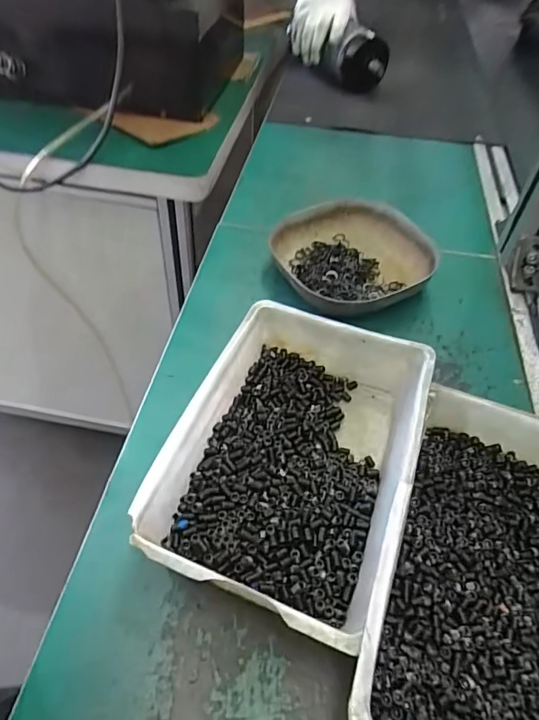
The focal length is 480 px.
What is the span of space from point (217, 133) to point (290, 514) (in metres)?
0.52

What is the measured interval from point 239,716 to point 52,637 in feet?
0.36

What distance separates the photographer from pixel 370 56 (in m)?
0.73

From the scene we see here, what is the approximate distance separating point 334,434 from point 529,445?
0.423 ft

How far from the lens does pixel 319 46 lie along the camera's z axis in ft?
2.47

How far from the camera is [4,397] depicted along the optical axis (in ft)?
3.47

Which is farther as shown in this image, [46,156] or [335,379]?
[46,156]

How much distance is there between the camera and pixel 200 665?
0.26m

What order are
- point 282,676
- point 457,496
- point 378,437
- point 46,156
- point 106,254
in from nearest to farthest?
point 282,676 < point 457,496 < point 378,437 < point 46,156 < point 106,254

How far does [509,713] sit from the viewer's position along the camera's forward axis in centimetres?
23.6

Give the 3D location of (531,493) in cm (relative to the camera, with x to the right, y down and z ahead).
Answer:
(17.2, 8.8, 31.7)

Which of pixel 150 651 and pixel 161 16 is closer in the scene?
pixel 150 651

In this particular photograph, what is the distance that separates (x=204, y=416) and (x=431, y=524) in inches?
6.10

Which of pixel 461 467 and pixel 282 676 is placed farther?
pixel 461 467

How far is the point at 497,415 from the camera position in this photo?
12.46 inches

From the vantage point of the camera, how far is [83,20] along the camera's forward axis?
609 millimetres

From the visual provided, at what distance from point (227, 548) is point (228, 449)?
2.53 inches

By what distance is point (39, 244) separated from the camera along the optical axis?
0.69 meters

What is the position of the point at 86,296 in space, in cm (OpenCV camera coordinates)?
(-28.2, -9.8, 74.1)

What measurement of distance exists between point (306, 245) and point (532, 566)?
0.34 meters

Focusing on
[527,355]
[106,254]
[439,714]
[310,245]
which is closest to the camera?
[439,714]

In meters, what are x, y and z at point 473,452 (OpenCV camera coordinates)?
(0.138, 0.062, 0.325)

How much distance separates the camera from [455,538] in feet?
0.94
